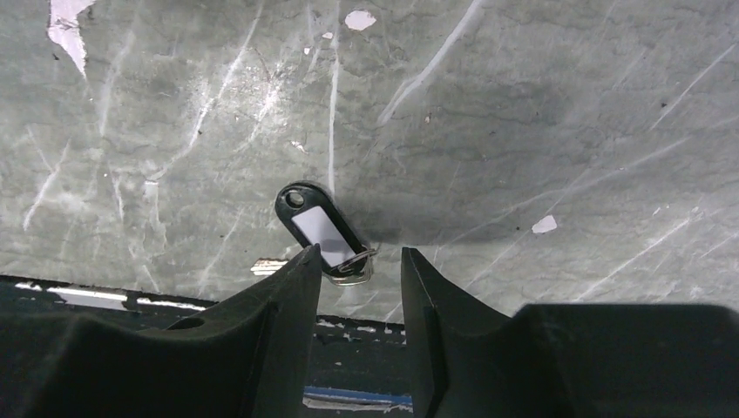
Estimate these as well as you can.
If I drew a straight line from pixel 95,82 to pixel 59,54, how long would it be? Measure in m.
Straight line: 0.011 m.
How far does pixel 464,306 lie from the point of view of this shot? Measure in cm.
I'd say 8.2 cm.
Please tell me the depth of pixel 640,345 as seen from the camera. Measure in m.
Approximately 0.032 m.
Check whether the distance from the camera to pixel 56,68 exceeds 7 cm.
yes
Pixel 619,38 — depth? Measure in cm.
The depth is 11.3 cm.
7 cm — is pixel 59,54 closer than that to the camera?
no
